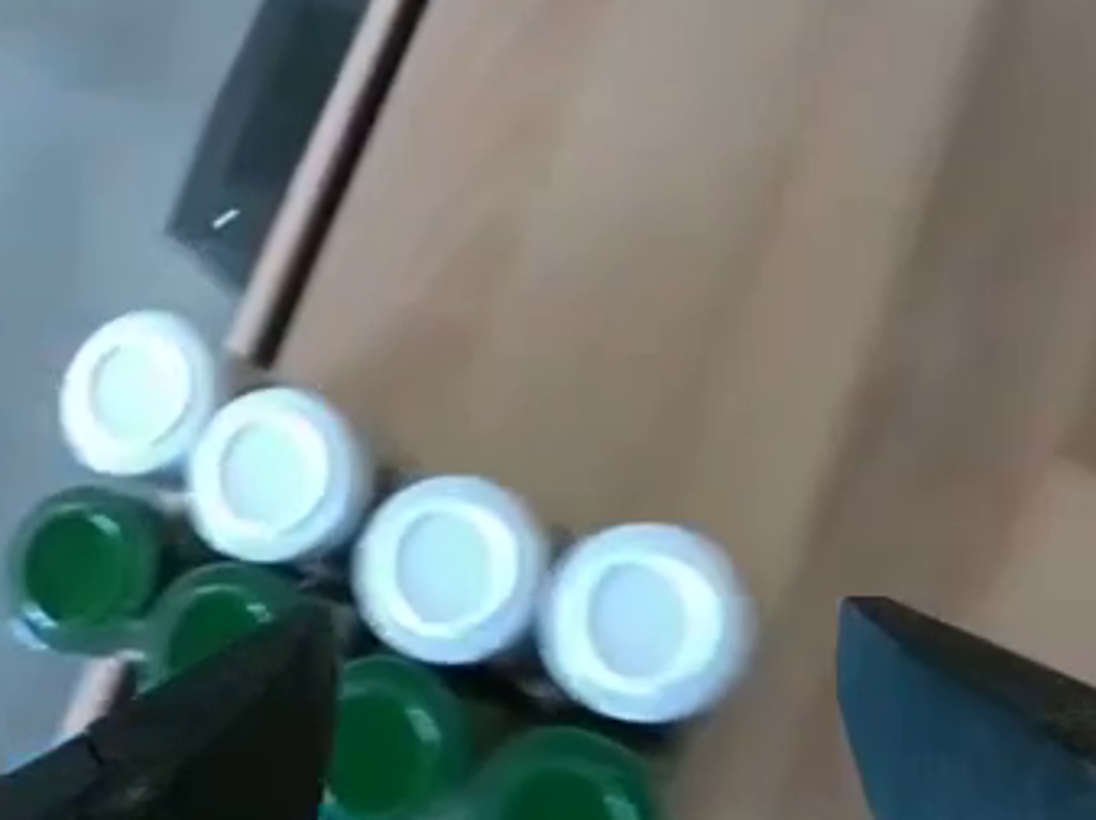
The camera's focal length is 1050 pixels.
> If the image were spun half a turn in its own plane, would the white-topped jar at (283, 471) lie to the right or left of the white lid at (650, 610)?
right
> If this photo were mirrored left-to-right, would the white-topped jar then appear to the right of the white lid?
yes
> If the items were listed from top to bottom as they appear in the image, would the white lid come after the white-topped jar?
yes
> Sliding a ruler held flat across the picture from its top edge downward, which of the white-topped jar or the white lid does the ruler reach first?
the white-topped jar
